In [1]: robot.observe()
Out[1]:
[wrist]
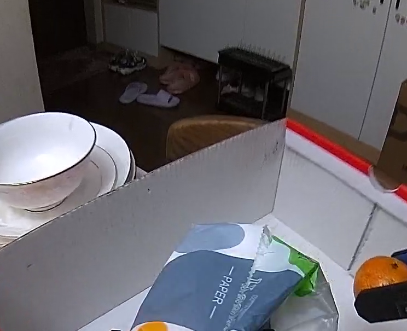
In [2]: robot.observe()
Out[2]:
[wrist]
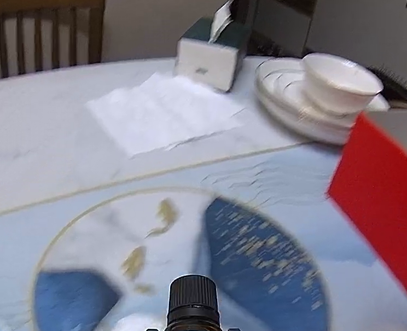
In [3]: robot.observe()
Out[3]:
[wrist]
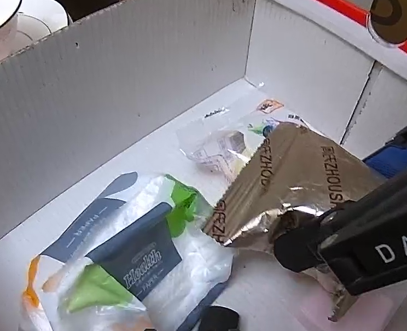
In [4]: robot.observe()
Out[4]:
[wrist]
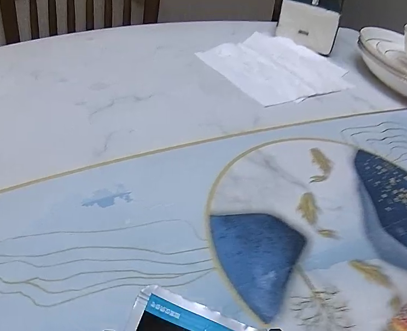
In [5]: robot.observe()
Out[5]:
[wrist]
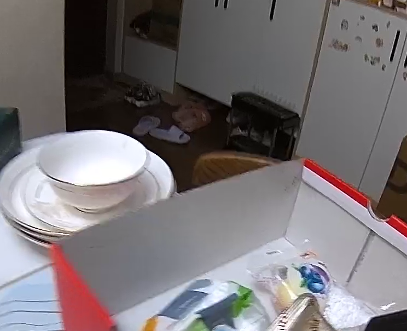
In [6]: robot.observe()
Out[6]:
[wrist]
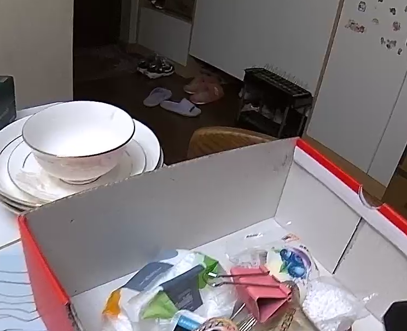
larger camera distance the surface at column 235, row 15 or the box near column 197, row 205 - The surface at column 235, row 15.
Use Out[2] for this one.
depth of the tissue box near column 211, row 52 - 59.2 cm.
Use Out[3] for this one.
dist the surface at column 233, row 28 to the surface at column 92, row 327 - 22.6 cm.
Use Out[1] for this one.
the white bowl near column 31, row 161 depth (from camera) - 37.3 cm.
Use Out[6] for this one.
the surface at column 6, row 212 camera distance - 42.0 cm.
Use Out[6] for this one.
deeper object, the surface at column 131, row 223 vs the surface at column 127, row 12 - The surface at column 127, row 12.
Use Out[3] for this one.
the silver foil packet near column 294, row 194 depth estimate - 18.2 cm.
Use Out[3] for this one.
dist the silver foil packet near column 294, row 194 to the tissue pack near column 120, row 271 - 8.6 cm.
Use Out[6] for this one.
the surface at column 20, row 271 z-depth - 35.5 cm.
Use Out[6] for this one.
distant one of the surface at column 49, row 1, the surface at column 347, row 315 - The surface at column 49, row 1.
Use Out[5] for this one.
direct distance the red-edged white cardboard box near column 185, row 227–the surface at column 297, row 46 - 188.1 cm.
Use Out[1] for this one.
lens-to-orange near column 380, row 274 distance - 19.9 cm.
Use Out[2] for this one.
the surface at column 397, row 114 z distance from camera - 42.7 cm.
